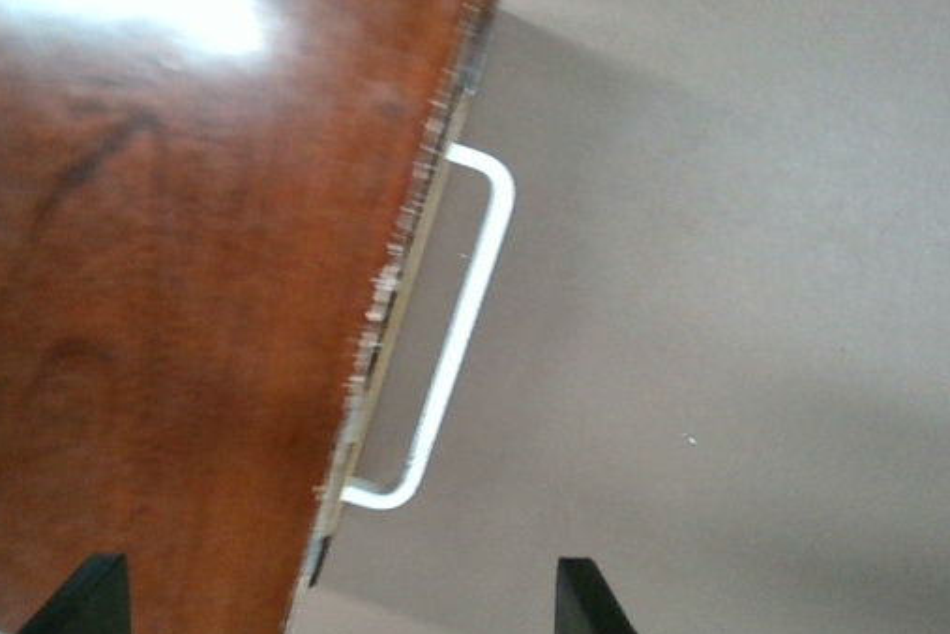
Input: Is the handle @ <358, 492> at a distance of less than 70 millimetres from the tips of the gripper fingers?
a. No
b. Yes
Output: a
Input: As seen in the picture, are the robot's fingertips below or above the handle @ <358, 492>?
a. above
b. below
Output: b
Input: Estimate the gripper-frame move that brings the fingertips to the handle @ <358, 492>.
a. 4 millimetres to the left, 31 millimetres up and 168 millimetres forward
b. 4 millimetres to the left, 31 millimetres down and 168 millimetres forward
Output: b
